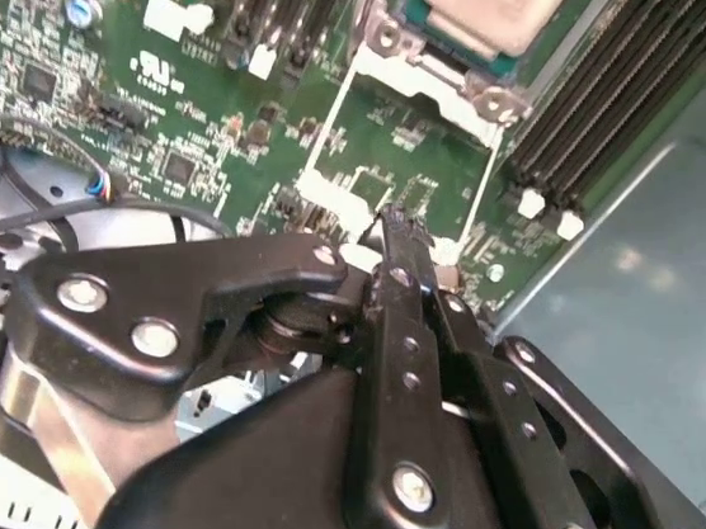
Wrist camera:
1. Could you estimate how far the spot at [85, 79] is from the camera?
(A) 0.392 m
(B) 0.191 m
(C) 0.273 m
(B)
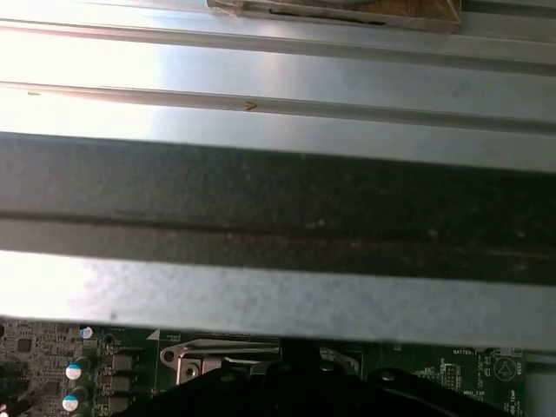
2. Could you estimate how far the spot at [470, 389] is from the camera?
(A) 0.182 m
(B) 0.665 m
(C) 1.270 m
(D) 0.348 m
(A)
